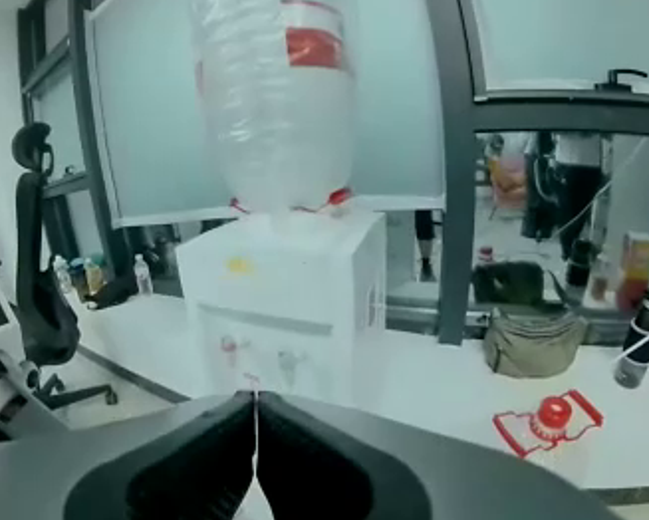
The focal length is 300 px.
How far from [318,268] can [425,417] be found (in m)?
0.59

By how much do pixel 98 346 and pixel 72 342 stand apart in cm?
58.4

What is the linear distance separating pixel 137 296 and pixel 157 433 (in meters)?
1.58

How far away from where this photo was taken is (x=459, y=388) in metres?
0.77

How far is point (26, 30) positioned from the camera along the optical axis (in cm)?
114.4

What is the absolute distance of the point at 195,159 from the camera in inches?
43.04

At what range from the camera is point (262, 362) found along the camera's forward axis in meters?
0.50

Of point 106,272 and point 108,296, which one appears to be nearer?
point 108,296

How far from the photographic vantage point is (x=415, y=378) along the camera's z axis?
81.9cm

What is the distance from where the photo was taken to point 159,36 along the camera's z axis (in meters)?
0.94

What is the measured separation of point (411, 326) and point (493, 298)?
0.35 metres

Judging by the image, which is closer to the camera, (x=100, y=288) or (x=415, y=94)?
(x=415, y=94)

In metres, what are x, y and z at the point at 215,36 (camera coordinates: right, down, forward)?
(-0.138, -0.312, 0.334)

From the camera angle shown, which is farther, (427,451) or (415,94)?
(415,94)

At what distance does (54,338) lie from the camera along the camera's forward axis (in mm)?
739

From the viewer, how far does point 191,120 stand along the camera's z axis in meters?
1.03

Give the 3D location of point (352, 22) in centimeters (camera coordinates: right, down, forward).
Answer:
(5.9, -36.3, 39.4)

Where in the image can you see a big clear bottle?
(268, 94)
